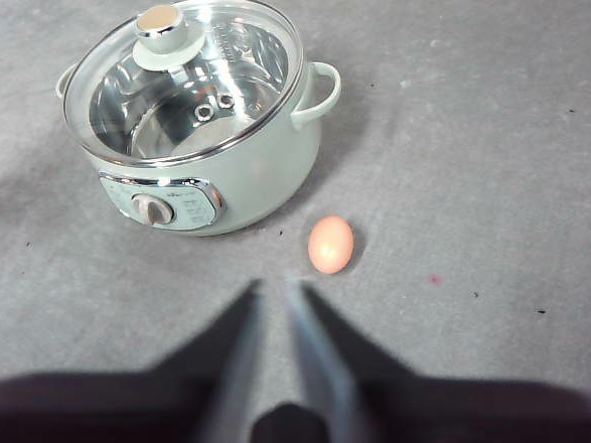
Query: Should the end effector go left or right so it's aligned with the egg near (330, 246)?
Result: right
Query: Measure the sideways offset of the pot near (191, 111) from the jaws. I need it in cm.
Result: left 10.9 cm
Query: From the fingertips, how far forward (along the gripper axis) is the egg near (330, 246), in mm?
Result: ~270 mm
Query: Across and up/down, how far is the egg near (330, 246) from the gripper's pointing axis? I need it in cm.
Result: right 4.3 cm / down 11.9 cm
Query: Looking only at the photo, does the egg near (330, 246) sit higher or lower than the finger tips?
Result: higher
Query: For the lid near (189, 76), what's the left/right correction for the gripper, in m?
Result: left 0.107 m
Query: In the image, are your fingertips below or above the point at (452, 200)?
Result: below
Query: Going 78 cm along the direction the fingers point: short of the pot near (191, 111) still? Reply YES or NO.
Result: NO
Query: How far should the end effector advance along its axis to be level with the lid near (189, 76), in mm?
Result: ~426 mm
